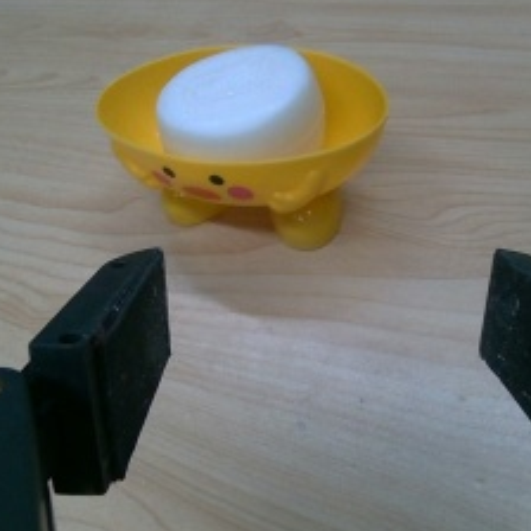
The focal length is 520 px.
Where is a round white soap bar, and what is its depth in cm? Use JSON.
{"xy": [240, 105], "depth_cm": 18.8}
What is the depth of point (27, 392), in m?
0.068
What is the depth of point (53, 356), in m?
0.070
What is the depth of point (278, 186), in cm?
18.7
